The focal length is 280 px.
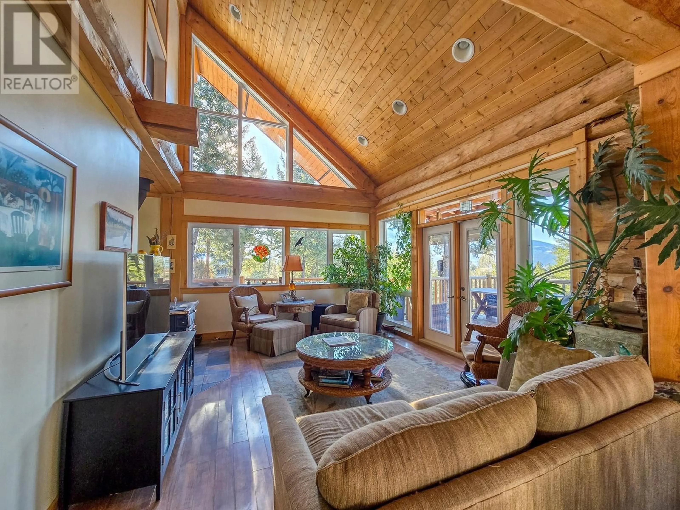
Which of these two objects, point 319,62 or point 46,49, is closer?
point 46,49

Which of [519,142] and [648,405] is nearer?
[648,405]

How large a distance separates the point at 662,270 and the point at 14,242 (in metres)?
3.14

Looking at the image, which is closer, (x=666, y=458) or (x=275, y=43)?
(x=666, y=458)

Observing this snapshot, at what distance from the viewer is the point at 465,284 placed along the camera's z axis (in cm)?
398

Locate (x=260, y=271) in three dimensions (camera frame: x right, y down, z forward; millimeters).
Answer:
(-1497, 320, 5230)

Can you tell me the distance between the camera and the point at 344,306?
496cm

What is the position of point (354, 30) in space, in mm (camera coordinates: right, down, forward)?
(178, -2710, 3334)

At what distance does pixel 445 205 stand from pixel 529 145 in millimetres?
1467

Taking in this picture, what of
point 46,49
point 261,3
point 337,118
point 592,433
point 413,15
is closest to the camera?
point 592,433

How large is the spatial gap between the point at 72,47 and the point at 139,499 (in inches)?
102

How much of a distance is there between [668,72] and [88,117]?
3.41 metres

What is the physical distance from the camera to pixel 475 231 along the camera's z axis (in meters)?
3.78

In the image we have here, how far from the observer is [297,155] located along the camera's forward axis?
5.57 m

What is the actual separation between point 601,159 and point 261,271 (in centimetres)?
480

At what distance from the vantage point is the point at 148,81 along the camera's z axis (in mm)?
3186

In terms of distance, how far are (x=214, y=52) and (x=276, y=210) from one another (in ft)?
9.85

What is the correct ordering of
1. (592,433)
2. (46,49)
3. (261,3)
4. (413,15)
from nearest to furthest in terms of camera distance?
(592,433), (46,49), (413,15), (261,3)

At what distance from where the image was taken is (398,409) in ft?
5.30

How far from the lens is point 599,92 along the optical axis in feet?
7.73

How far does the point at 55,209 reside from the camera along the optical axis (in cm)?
145

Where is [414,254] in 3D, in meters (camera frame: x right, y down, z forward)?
(1.31, -0.01, 4.85)

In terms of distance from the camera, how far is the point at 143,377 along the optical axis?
5.82 feet
